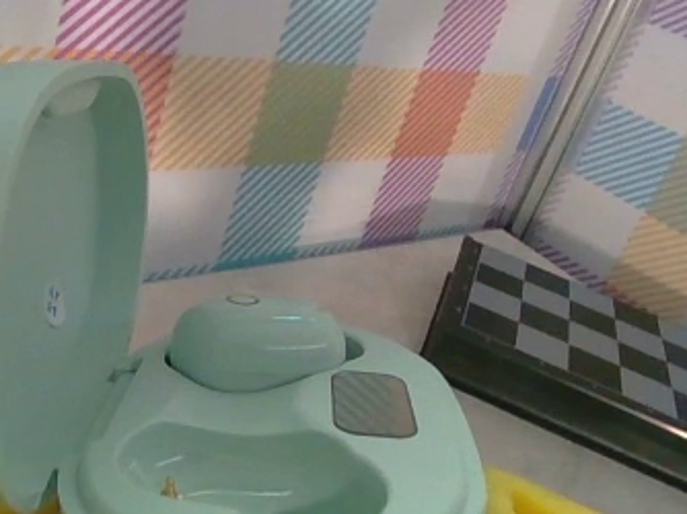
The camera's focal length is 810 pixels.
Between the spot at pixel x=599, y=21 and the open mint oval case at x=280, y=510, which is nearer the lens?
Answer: Looks like the open mint oval case at x=280, y=510.
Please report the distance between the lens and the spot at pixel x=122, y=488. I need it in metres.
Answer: Somewhere near 0.068 m.
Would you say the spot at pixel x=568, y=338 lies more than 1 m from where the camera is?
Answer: No.
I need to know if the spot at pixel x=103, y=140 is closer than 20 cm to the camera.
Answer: Yes.
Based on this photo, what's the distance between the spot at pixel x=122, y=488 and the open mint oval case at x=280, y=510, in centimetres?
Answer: That's roughly 1.5 cm.
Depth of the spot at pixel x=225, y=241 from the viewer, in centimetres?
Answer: 65.7 cm.
